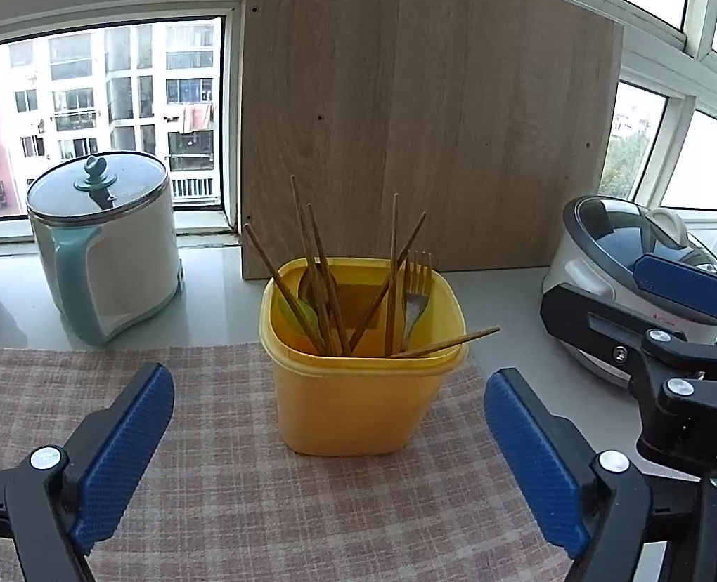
Input: Report the depth value at the spot at (653, 40).
Output: 55 cm or so.
Input: Find the distance between the spot at (294, 439) and the camera.
Output: Around 35 cm.
Input: For this photo, is the spot at (471, 564) or the spot at (455, 37) closer to the camera?
Output: The spot at (471, 564) is nearer.
Input: Give me the range from the camera to the spot at (628, 330).
Output: Somewhere near 11 cm.
Input: Is the spot at (53, 345) more distant from the camera than 20 cm?
Output: Yes.
Input: Say the depth of the spot at (445, 368).
Output: Maybe 28 cm.
Input: How far do you reckon the spot at (653, 40) is from the spot at (445, 368)?
Output: It's about 74 cm.
Input: Work out how far the spot at (455, 37) is from the spot at (294, 439).
Output: Looks like 47 cm.
